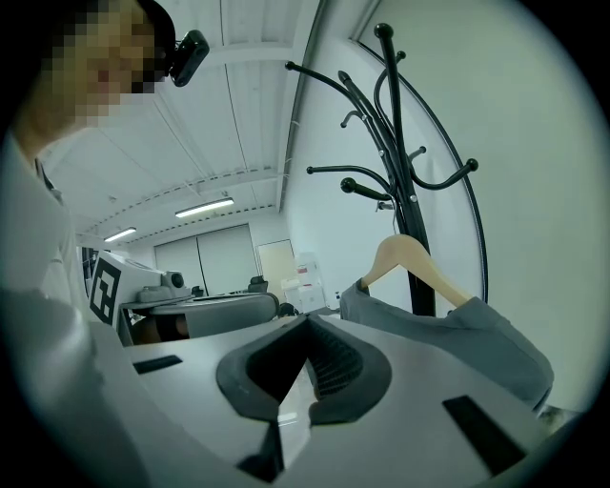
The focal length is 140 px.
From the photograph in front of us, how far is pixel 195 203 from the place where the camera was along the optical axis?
2.553m

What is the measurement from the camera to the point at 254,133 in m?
1.553

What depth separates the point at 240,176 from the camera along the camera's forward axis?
90.34 inches

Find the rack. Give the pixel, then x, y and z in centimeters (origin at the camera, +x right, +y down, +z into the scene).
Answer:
(406, 192), at (16.9, -8.6, 20.9)

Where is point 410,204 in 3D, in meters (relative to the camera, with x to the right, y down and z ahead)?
(0.175, -0.064, 0.209)

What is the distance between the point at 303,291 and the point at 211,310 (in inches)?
70.96

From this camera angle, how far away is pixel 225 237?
11.830 feet

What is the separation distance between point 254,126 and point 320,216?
1407 mm

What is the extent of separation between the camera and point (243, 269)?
3615 mm

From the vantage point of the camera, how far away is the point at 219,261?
3518 millimetres

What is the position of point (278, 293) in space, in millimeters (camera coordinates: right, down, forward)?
(-685, 1245, 3401)

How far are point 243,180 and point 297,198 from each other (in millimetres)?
1072

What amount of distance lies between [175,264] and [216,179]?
292.9 cm

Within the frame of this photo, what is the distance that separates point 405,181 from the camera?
20.7 centimetres

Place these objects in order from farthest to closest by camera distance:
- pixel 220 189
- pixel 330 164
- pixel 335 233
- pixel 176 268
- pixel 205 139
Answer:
pixel 176 268 > pixel 220 189 > pixel 205 139 > pixel 335 233 > pixel 330 164

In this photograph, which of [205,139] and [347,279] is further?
[205,139]

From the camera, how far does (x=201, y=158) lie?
1.638 metres

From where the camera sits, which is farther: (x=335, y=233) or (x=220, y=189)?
(x=220, y=189)
